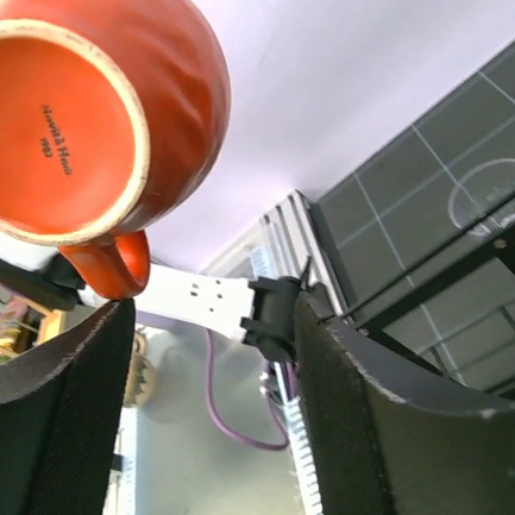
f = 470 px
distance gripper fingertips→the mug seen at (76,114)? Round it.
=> Approximately 0.09 m
